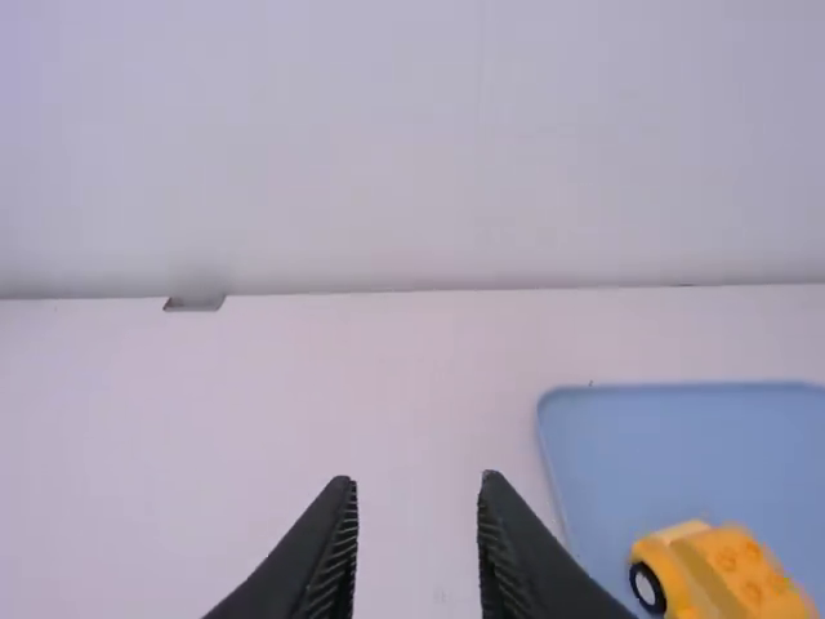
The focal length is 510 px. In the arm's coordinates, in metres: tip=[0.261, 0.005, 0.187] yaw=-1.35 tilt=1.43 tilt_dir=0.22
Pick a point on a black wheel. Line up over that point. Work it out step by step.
Black wheel: at (647, 587)
Where the gripper would land: below the image
Error right in the image ≈ 0.130 m
Error up in the image ≈ 0.095 m
Image right, in the arm's axes = (cos(yaw), sin(yaw)) = (cos(-1.35), sin(-1.35)) = (0.219, -0.976)
Image up, in the arm's axes = (-sin(yaw), cos(yaw)) = (0.976, 0.219)
Move = error right × image right + error up × image up = 0.130 × (0.219, -0.976) + 0.095 × (0.976, 0.219) = (0.121, -0.106) m
New position = tip + move = (0.261, 0.005) + (0.121, -0.106) = (0.382, -0.101) m
Length of the move = √(0.121² + (-0.106)²) = 0.161 m
Lined up before moving (within 0.02 m)? 0.161 ≥ 0.02, so no
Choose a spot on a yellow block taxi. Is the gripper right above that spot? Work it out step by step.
Yellow block taxi: at (728, 573)
Where the gripper would land: below the image
Error right in the image ≈ 0.155 m
Error up in the image ≈ 0.079 m
Image right, in the arm's axes = (cos(yaw), sin(yaw)) = (cos(-1.35), sin(-1.35)) = (0.219, -0.976)
Image up, in the arm's axes = (-sin(yaw), cos(yaw)) = (0.976, 0.219)
Move = error right × image right + error up × image up = 0.155 × (0.219, -0.976) + 0.079 × (0.976, 0.219) = (0.111, -0.134) m
New position = tip + move = (0.261, 0.005) + (0.111, -0.134) = (0.372, -0.129) m
Length of the move = √(0.111² + (-0.134)²) = 0.174 m
Lined up (within 0.02 m)? 0.174 ≥ 0.02, so no
